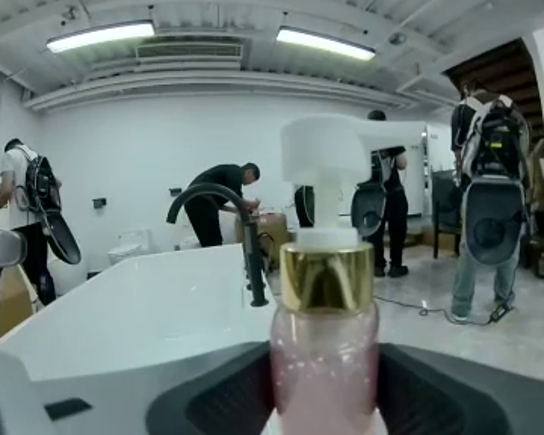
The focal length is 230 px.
d(point [410, 317], point [493, 295]) (meters): 0.82
point [416, 265] distance to camera (meters): 2.23
point [414, 194] distance from viewpoint (meters): 4.32
point [357, 61] depth (from camera) (meters): 3.04
distance from camera to point [493, 295] (meters): 1.21
point [224, 157] distance to camera (meters): 3.43
depth of point [197, 337] (meters): 1.22
